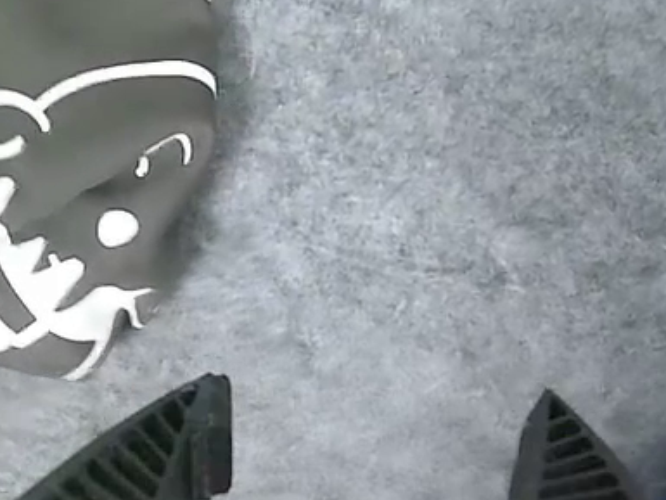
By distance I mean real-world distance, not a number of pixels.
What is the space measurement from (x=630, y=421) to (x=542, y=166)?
0.089 metres

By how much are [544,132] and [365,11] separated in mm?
66

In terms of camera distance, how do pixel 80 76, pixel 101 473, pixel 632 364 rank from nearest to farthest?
pixel 101 473 < pixel 80 76 < pixel 632 364

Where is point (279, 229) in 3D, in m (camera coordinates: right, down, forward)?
(-0.017, -0.007, 0.244)

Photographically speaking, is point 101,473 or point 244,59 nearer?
point 101,473

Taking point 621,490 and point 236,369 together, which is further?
point 236,369

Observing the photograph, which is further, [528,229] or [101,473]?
[528,229]

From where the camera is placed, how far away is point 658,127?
250 millimetres

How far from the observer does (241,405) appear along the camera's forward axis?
251mm

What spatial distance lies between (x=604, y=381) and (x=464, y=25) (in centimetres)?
12.2

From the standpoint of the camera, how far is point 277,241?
245mm

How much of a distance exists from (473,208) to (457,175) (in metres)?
0.012

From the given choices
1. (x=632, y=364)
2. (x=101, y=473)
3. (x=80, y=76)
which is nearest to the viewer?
(x=101, y=473)

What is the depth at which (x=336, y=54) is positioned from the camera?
23.9 cm

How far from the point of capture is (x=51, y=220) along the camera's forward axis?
0.229 metres

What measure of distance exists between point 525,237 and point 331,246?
0.201 ft

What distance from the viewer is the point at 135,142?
0.228 m

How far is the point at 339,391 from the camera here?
253mm

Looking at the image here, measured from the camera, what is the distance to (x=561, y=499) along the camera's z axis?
10.2 cm

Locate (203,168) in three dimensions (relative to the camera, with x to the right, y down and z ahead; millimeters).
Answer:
(-39, -25, 235)

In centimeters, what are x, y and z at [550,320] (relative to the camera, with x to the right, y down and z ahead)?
(7.0, 2.3, 25.5)

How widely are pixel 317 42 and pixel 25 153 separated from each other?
93 millimetres

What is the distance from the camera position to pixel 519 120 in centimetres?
24.6
